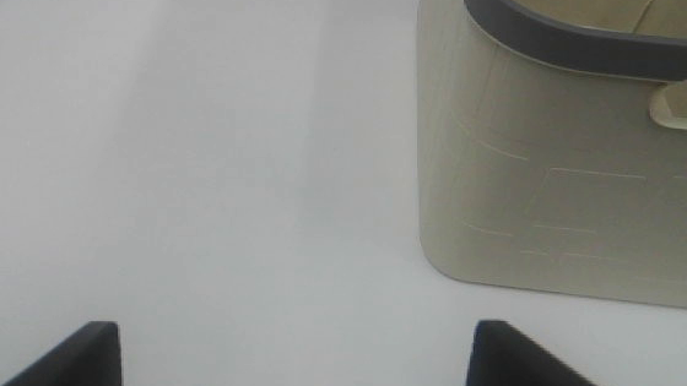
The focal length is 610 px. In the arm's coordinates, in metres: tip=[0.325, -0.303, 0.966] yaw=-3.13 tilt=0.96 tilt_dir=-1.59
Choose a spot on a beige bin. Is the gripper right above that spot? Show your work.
Beige bin: at (540, 178)
Where the gripper would land: below the image
Gap right in the image ≈ 0.137 m
Gap up in the image ≈ 0.146 m
Image right, in the arm's axes = (cos(yaw), sin(yaw)) = (cos(-3.13), sin(-3.13)) = (-1.000, -0.012)
Image up, in the arm's axes = (-sin(yaw), cos(yaw)) = (0.012, -1.000)
Move = gap right × image right + gap up × image up = 0.137 × (-1.000, -0.012) + 0.146 × (0.012, -1.000) = (-0.135, -0.148) m
Target = tip + move = (0.325, -0.303) + (-0.135, -0.148) = (0.190, -0.451) m
Distance to move = √((-0.135)² + (-0.148)²) = 0.200 m
Lined up (within 0.02 m)? 0.200 ≥ 0.02, so no
